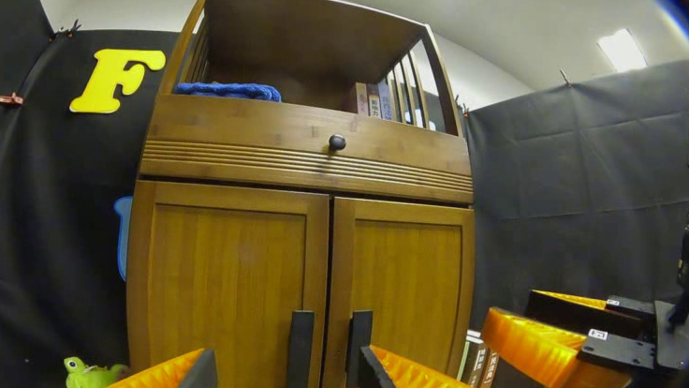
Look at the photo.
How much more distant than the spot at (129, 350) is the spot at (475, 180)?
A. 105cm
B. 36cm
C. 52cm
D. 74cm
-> A
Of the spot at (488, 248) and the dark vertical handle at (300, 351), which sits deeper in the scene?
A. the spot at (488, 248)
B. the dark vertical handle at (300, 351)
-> A
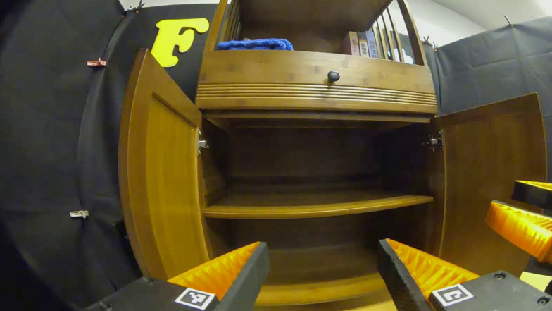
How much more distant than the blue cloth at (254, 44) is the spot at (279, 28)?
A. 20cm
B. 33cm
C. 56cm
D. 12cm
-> B
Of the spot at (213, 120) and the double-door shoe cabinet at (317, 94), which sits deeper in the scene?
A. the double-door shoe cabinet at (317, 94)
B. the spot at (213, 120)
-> B
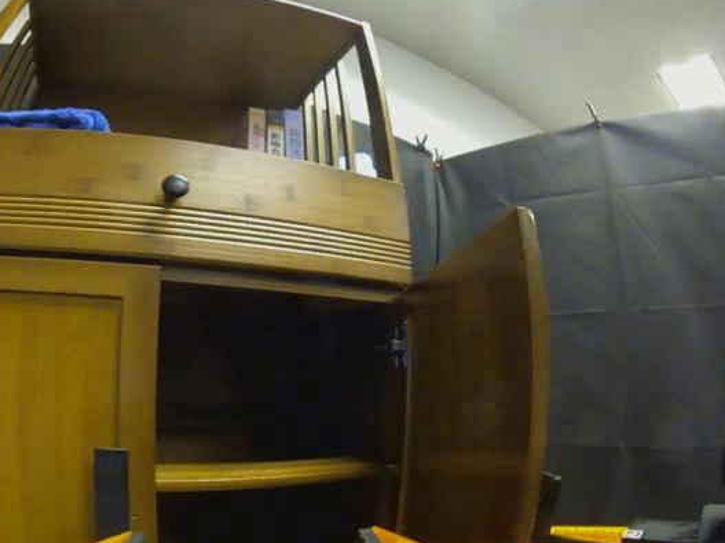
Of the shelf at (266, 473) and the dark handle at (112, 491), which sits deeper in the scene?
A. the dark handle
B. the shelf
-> B
